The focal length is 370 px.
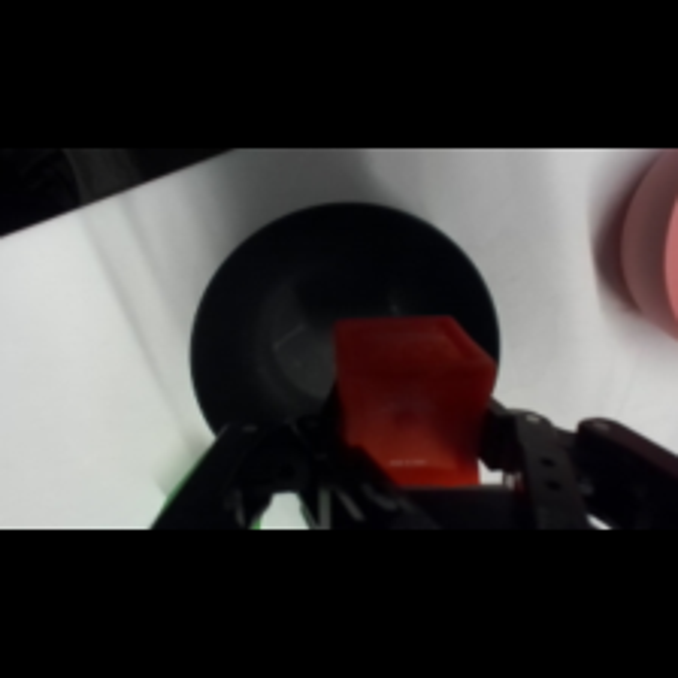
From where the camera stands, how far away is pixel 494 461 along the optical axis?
12.8 centimetres

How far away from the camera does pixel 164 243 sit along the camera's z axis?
243 mm

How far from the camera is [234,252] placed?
0.608ft

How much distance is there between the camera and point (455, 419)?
12.9 cm

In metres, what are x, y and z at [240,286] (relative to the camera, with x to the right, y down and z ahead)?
(-0.059, -0.034, 0.218)

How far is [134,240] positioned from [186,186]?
0.05 metres

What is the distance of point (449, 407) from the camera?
12.7 centimetres

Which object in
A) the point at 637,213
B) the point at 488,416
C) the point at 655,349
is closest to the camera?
the point at 488,416

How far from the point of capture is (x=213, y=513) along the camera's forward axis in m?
0.08

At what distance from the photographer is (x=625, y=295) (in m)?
0.28

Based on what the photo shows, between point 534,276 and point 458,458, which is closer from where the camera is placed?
point 458,458

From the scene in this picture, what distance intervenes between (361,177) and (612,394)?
0.26 m

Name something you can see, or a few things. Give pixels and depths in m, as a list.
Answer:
- small bright red-orange cube (410,398): 0.125 m

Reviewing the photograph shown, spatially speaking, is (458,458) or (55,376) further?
(55,376)

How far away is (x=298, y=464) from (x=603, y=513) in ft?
0.30

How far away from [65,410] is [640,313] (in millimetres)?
434

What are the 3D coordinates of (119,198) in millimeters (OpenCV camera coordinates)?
(-141, -93, 234)

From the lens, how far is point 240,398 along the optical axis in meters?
0.24
